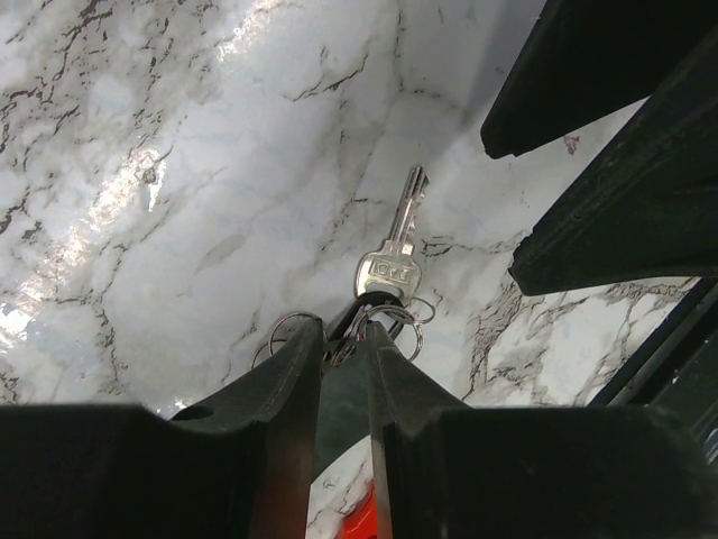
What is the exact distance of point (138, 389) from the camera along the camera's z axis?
151mm

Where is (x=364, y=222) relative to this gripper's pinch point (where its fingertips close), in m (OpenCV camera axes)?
(0.007, -0.037, 0.009)

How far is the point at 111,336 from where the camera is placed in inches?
5.66

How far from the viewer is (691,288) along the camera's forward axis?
8.62 inches

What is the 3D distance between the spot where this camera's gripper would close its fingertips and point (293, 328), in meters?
0.022

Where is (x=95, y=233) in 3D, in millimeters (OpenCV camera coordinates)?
(-82, -13, 134)

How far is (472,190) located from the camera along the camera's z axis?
0.167 metres

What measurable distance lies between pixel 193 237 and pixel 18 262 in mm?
50

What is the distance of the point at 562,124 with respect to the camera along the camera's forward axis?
12.7 centimetres

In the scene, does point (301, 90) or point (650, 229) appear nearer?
point (650, 229)

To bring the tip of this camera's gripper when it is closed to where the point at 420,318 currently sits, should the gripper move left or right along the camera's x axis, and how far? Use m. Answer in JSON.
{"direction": "right", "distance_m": 0.030}

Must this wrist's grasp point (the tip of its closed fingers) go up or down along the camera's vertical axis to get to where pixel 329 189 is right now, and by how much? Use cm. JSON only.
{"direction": "up", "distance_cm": 4.8}

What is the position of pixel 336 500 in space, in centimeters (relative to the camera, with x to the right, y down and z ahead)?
(-1.1, 9.7, 18.9)

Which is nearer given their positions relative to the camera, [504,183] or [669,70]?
[669,70]

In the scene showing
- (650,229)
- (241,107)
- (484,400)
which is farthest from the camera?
(484,400)

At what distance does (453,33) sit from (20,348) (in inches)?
6.89

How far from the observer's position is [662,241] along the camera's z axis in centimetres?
8.7

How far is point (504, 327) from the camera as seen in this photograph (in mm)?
189

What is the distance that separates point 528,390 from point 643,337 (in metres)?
0.067

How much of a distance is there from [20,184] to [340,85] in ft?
0.327

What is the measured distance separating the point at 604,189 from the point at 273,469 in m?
0.073

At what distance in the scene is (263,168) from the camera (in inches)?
5.64

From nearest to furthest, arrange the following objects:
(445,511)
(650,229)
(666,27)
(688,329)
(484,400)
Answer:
(445,511), (650,229), (666,27), (484,400), (688,329)

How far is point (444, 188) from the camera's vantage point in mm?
163

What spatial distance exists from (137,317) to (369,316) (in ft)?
0.263

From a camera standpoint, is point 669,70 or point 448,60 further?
point 448,60

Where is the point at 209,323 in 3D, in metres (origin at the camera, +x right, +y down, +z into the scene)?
(-0.053, 0.017, 0.152)
